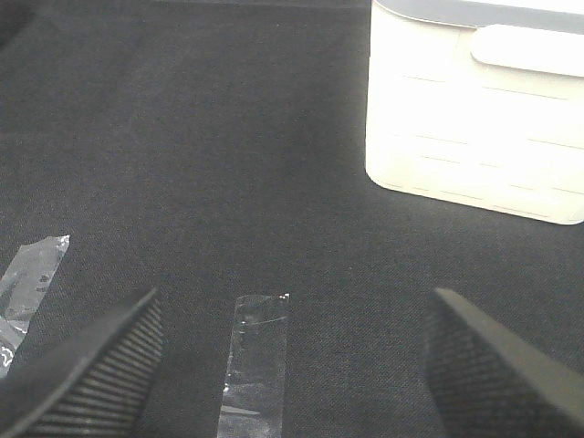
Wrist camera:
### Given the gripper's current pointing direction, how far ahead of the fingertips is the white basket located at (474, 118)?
0.255 m.

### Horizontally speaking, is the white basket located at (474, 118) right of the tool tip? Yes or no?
Yes.

